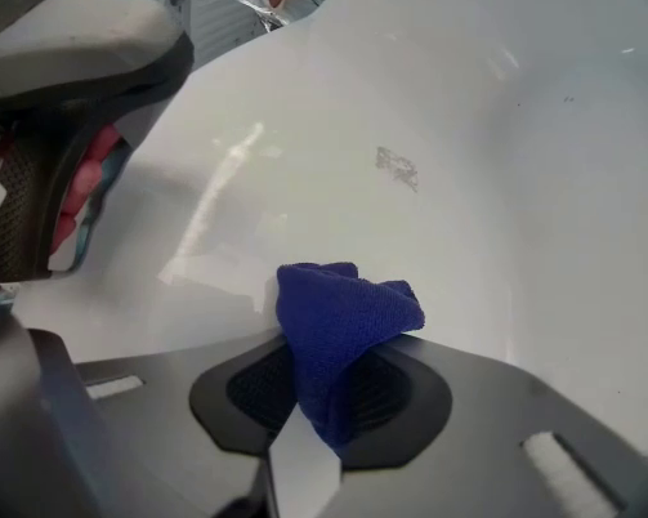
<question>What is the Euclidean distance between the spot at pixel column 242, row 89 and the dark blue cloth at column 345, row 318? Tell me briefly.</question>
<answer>~220 millimetres</answer>
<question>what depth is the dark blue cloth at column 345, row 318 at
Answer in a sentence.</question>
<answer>The dark blue cloth at column 345, row 318 sits about 81 millimetres away.</answer>
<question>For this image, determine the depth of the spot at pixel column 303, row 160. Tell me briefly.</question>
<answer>152 millimetres, roughly.</answer>
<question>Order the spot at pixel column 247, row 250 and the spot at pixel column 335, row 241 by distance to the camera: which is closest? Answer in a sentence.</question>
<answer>The spot at pixel column 247, row 250 is in front.</answer>
